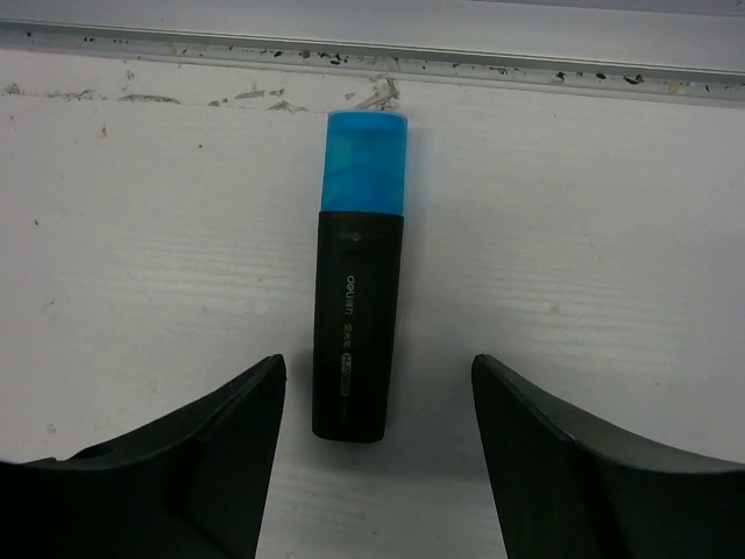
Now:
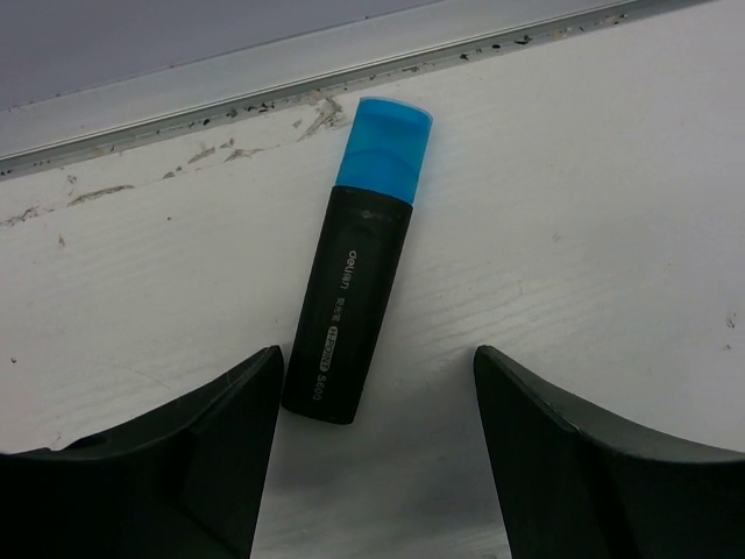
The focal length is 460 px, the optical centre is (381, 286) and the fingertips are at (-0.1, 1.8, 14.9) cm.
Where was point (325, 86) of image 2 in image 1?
[404, 58]
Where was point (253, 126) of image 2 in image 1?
[307, 82]
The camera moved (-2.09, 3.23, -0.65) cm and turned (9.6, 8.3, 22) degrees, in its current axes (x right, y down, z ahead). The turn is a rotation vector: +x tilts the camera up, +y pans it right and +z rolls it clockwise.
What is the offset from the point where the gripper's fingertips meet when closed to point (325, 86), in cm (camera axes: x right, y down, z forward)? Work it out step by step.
In image 1: (404, 58)
Lens distortion: small
Corrected for the turn = (404, 58) rotated by (-9.6, -8.3, -22) degrees = (270, 163)
Shift in y = 163 - 86 = 77 px
Pixels from centre = 163 - 286 = -123 px
Depth = (focal length · move down - pixels from centre · move ahead) / shift = (460 · 3.23 - (-123) · (-0.65)) / 77 = (1485.8 - 79.95) / 77 = 1405.85 / 77 = 18.3 cm
Right of the camera = (x - centre x) · depth / focal length = (325 - 381) · 18.3 / 460 = -2.2 cm
Down from the camera = (y - centre y) · depth / focal length = (86 - 286) · 18.3 / 460 = -8.0 cm
Offset = (right, down, depth) - fingertips = (-2.2, -8.0, 18.3) - (-0.1, 1.8, 14.9) = (-2.1, -9.8, 3.4) cm
Would the fingertips close on that exact spot? no
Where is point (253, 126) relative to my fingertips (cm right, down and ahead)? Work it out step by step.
In image 1: (307, 82)
Lens distortion: small
Corrected for the turn = (307, 82) rotated by (-9.6, -8.3, -22) degrees = (187, 214)
Shift in y = 214 - 126 = 88 px
Pixels from centre = 214 - 286 = -72 px
Depth = (focal length · move down - pixels from centre · move ahead) / shift = (460 · 3.23 - (-72) · (-0.65)) / 88 = (1485.8 - 46.8) / 88 = 1439 / 88 = 16.4 cm
Right of the camera = (x - centre x) · depth / focal length = (253 - 381) · 16.4 / 460 = -4.6 cm
Down from the camera = (y - centre y) · depth / focal length = (126 - 286) · 16.4 / 460 = -5.7 cm
Offset = (right, down, depth) - fingertips = (-4.6, -5.7, 16.4) - (-0.1, 1.8, 14.9) = (-4.5, -7.5, 1.5) cm
Would the fingertips close on that exact spot? no
